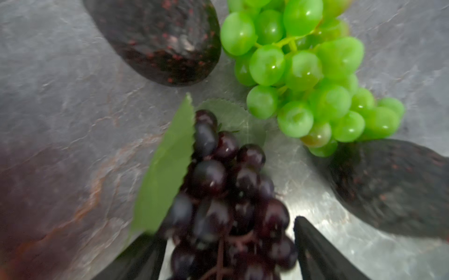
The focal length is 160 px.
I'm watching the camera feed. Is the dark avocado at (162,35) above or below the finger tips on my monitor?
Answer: above
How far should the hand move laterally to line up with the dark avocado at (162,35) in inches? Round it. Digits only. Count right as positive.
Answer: -1
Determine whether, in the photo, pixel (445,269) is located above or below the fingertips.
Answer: below
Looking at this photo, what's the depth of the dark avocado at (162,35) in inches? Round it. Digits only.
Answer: 3
